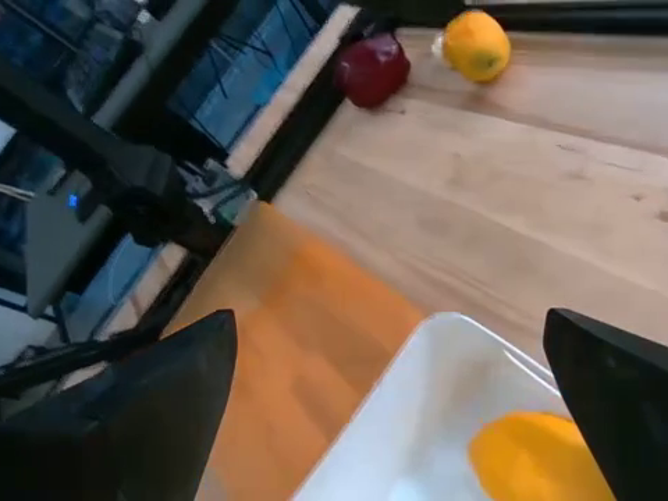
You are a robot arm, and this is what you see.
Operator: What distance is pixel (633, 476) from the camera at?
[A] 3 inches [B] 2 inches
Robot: A
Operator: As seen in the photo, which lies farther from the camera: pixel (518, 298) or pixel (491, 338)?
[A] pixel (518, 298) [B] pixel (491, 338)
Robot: A
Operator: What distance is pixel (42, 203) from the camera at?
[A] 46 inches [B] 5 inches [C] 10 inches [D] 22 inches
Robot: A
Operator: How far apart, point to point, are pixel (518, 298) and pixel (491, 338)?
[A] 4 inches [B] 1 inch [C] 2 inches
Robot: A
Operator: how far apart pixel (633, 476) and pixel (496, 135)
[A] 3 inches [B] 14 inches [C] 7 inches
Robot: B
